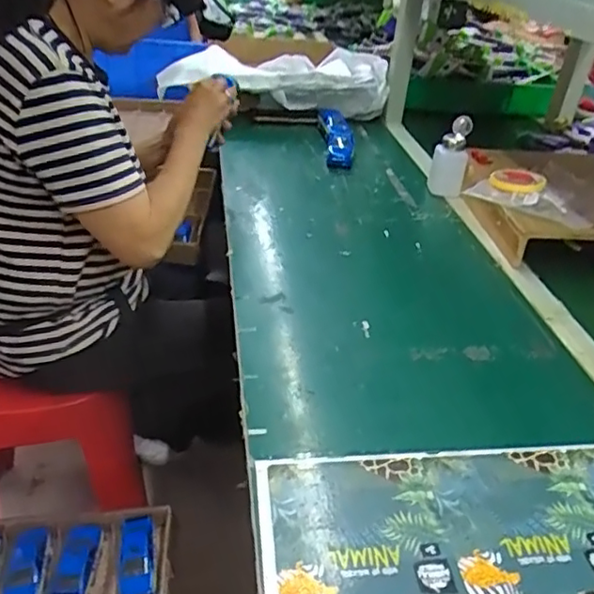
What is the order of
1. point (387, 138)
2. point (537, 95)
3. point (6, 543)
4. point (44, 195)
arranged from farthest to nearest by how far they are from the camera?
point (537, 95) → point (387, 138) → point (6, 543) → point (44, 195)

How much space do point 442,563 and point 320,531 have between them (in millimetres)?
101

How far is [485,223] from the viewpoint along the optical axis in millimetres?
960

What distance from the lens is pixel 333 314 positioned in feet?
2.520

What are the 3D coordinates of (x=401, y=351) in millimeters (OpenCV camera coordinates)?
(123, 64, 709)

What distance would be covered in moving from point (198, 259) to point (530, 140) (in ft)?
2.705

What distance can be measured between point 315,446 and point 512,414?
0.211 meters

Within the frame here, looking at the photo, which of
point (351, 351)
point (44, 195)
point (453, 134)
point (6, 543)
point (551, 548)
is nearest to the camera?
point (551, 548)

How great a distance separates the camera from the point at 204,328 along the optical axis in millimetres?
1101

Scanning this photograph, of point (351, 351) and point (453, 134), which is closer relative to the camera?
point (351, 351)

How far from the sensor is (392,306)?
785 mm

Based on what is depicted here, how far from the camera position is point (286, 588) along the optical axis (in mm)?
460

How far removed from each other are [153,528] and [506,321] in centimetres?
61.4

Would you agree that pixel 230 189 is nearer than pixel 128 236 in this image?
No

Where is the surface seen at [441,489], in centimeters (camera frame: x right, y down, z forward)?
(13.0, 17.3, 54.6)

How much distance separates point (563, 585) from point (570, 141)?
1124 mm

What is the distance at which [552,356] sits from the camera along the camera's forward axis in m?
0.711

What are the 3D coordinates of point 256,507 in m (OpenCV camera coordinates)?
(-0.035, 0.180, 0.519)

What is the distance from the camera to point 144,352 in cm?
102.5

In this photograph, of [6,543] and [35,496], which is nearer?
[6,543]

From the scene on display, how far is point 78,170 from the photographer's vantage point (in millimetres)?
769

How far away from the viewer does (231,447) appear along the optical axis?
1.273m

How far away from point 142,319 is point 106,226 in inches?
9.07
